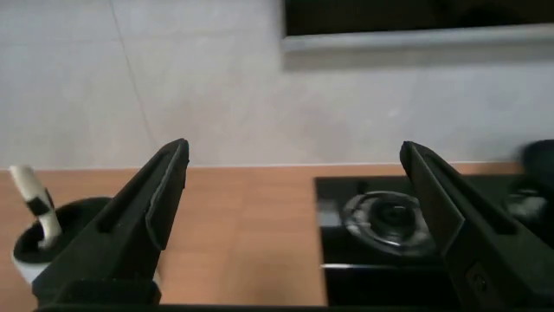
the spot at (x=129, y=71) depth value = 30.6 inches
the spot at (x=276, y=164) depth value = 35.6 inches
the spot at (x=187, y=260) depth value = 22.9 inches
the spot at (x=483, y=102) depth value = 30.7 inches
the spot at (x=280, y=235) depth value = 25.0 inches
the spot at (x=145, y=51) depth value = 29.4 inches
